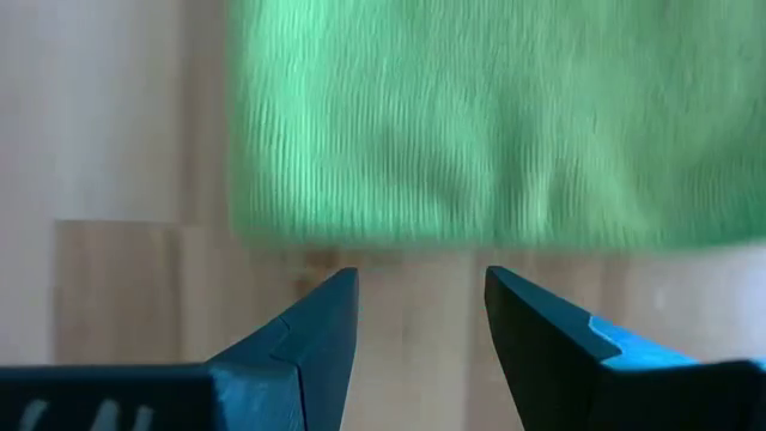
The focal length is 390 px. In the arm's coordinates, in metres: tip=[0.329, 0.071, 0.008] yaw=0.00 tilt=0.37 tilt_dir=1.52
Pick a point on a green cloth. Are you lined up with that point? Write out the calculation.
Green cloth: pixel (539, 123)
Spot straight below the gripper: (419, 274)
Gap right in the picture ~ 0.037 m
Gap up in the picture ~ 0.049 m
Picture right, in the arm's axes = (cos(yaw), sin(yaw)) = (cos(0.00), sin(0.00)) = (1.000, 0.000)
Picture up, in the arm's axes = (-sin(yaw), cos(yaw)) = (0.000, 1.000)
Move = gap right * picture right + gap up * picture up = 0.037 * (1.000, 0.000) + 0.049 * (0.000, 1.000) = (0.037, 0.049) m
New position = tip + move = (0.329, 0.071) + (0.037, 0.049) = (0.366, 0.120) m
Distance to move = sqrt(0.037**2 + 0.049**2) = 0.061 m
Lined up (within 0.02 m)? 0.061 >= 0.02, so no
